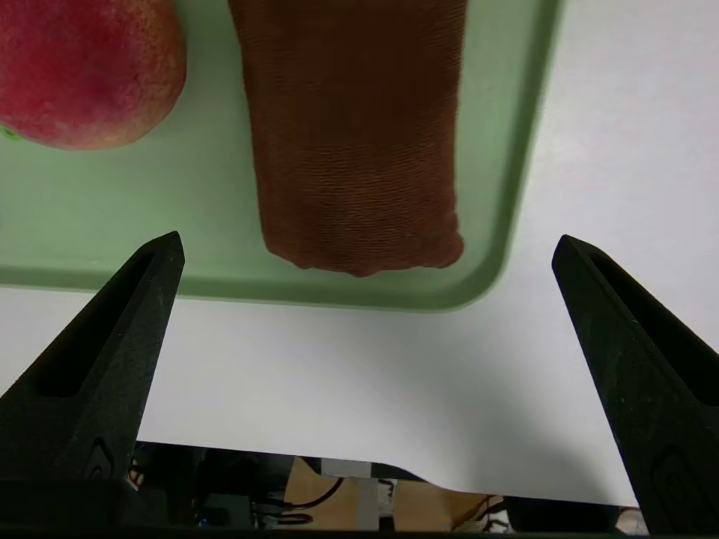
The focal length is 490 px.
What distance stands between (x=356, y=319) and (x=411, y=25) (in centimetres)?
15.8

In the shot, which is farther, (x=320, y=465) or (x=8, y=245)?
(x=320, y=465)

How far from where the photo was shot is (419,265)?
0.216 meters

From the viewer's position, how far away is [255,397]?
31.0 centimetres

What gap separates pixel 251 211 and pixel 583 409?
0.229 metres

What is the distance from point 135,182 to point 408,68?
0.150m

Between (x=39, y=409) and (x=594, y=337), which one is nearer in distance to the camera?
(x=39, y=409)

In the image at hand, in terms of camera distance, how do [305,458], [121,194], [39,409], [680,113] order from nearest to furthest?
[39,409] < [680,113] < [121,194] < [305,458]

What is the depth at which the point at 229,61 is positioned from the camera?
211mm

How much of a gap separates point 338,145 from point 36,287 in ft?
0.682

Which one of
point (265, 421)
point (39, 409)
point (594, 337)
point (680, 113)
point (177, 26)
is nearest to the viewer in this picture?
point (39, 409)

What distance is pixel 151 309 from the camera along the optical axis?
0.316 feet

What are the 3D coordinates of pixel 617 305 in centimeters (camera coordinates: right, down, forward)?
(4.8, 0.7, 9.5)

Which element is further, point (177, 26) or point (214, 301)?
point (214, 301)

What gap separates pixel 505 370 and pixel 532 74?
6.41 inches

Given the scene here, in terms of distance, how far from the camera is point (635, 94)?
0.702ft

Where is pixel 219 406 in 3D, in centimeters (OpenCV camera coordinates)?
(-9.3, 9.0, 31.5)

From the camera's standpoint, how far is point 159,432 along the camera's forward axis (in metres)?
0.331

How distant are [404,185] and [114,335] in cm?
13.2

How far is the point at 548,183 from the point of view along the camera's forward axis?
9.22 inches

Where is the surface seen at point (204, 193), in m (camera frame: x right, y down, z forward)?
(-0.079, -0.039, 0.242)

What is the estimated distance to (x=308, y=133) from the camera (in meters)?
0.180

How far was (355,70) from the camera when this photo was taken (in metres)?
0.169
